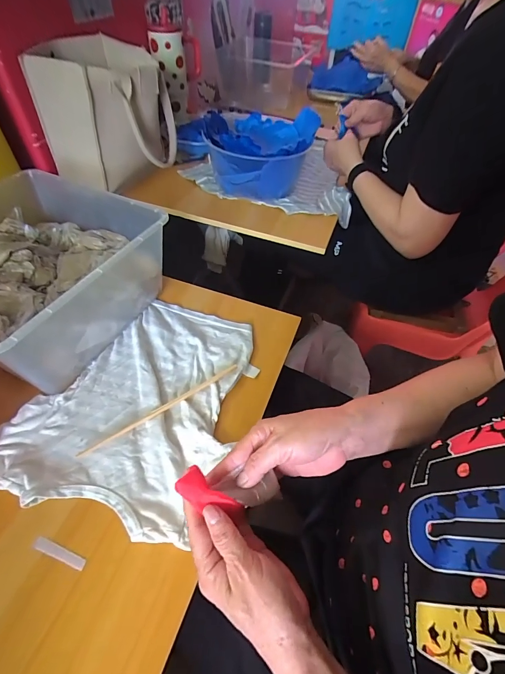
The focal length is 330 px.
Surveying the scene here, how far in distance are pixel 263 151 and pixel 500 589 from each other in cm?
65.0

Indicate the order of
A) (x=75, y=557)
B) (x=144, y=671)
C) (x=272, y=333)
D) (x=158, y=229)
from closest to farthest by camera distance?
1. (x=144, y=671)
2. (x=75, y=557)
3. (x=158, y=229)
4. (x=272, y=333)

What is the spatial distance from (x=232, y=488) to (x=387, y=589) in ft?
0.501

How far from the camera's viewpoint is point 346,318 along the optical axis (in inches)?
45.11

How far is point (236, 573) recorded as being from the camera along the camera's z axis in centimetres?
26.0

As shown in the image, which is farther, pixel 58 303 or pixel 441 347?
pixel 441 347

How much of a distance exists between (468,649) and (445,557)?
0.043 meters

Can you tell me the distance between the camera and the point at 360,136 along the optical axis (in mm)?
797

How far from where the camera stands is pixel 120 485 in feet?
1.222

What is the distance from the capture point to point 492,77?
53.7 cm

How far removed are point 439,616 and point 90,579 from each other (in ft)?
1.018

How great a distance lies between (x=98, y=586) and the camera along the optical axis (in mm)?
321

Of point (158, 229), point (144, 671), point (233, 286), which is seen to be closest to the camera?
point (144, 671)

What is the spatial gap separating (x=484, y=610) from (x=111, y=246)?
1.942 feet

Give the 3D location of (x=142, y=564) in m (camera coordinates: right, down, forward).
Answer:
(-0.112, 0.231, 0.331)

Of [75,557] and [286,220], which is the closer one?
[75,557]

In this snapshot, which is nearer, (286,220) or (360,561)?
(360,561)

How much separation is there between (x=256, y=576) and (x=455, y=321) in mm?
748

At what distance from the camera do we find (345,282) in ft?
2.401

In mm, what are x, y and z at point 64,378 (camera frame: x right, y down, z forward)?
(-256, 56, 445)

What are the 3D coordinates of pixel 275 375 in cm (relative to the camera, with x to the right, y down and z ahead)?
(3.4, 5.7, 48.5)

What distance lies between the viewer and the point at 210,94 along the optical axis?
119.2cm

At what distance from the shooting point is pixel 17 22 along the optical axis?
25.40 inches
